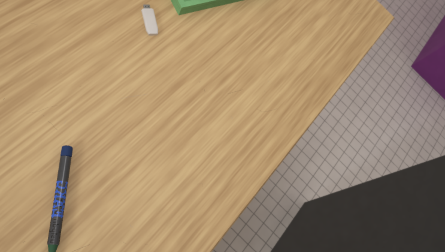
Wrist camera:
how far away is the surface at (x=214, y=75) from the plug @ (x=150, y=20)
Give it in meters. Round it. 0.10 meters
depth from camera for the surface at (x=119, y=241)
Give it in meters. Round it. 0.37 meters
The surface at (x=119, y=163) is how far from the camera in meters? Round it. 0.40 meters
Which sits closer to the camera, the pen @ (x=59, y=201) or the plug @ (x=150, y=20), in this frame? the pen
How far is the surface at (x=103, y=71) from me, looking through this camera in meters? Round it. 0.43 meters
